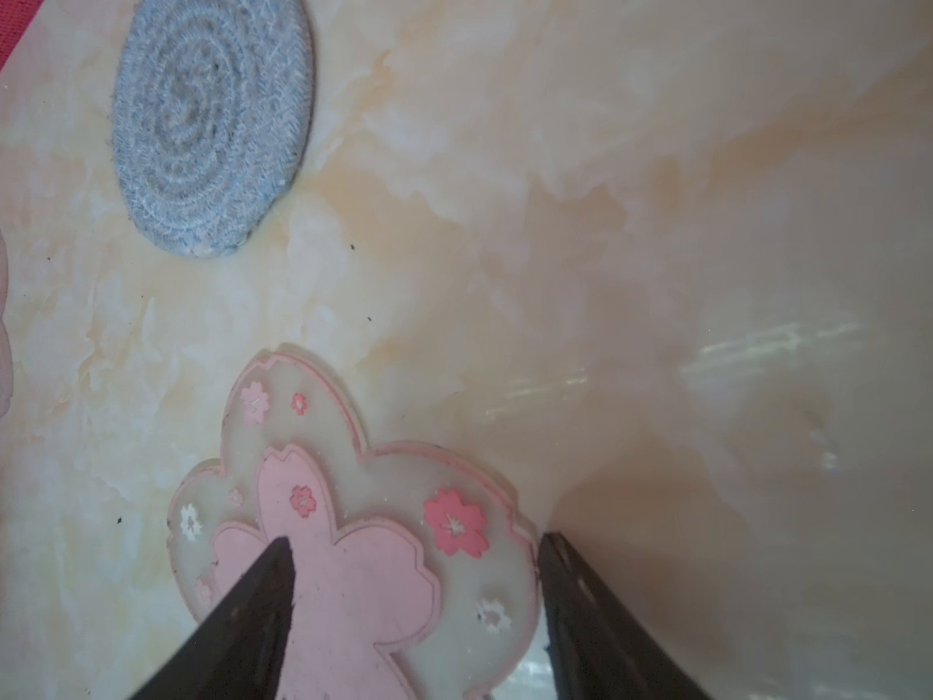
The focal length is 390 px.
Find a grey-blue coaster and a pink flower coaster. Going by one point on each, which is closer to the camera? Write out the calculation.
Grey-blue coaster: pixel (213, 83), depth ≈ 13.8 cm
Pink flower coaster: pixel (396, 521), depth ≈ 11.7 cm
Compare the depths: 11.7 < 13.8
Answer: pink flower coaster
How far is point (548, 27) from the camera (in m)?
0.093
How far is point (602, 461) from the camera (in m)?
0.091
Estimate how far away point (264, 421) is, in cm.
14.2
